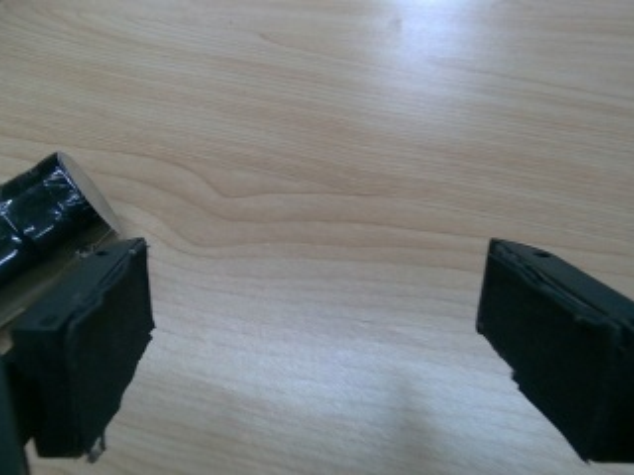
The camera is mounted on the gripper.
In three-dimensional space, how far apart are point (248, 151) and point (623, 189)? -> About 6.1 inches
What's the camera depth reading for point (40, 107)? -> About 8.0 inches
Compare point (173, 145) with point (424, 434): which one is closer to the camera? -> Point (424, 434)
How far does point (623, 189) lie from the point of view of this shot? -> About 7.3 inches
Is point (248, 151) at a shallower depth than point (494, 34)? -> Yes
What is the depth value of point (450, 355)? -> About 5.8 inches
How far from point (173, 145) is point (494, 34)? -> About 7.0 inches
